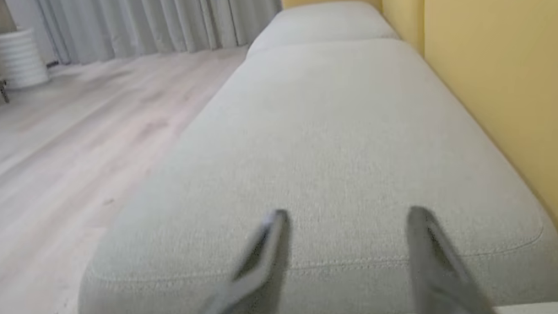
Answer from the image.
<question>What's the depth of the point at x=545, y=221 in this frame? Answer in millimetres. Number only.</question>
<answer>424</answer>
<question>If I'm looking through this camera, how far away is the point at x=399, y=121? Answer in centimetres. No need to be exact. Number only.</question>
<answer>66</answer>
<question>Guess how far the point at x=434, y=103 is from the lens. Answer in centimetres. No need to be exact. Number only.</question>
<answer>74</answer>
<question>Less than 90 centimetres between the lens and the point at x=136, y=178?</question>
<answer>No</answer>
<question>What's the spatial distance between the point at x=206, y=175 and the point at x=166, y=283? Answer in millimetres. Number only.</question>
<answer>174</answer>
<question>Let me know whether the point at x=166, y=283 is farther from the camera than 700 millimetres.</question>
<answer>No</answer>
